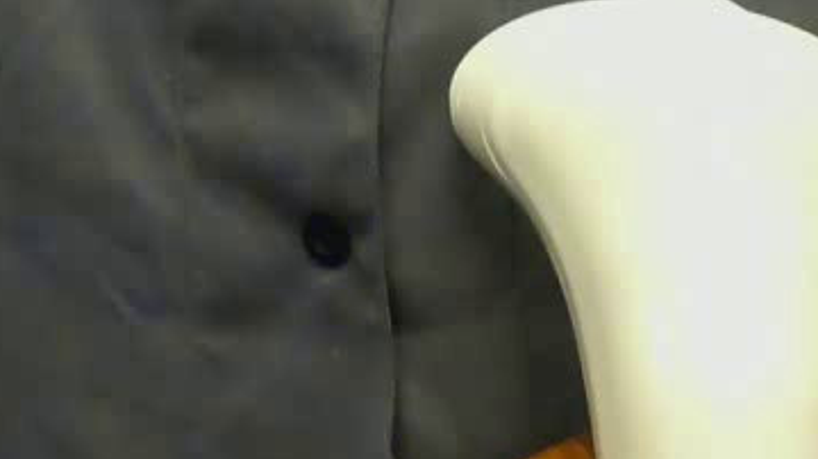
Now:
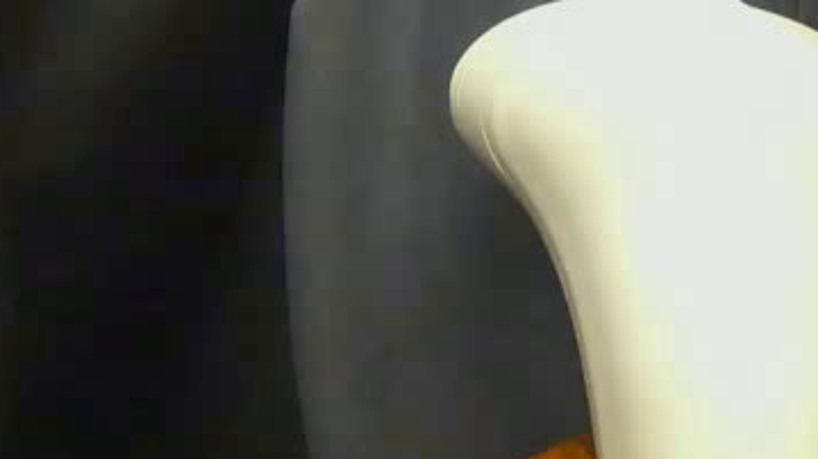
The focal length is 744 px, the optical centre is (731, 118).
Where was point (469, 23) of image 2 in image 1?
out of view
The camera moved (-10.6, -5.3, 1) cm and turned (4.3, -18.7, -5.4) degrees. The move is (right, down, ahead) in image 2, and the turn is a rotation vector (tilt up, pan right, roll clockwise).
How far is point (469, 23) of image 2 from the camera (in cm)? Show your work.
Match in image 1: out of view, so can't triangulate
Depth ≈ 21.5 cm
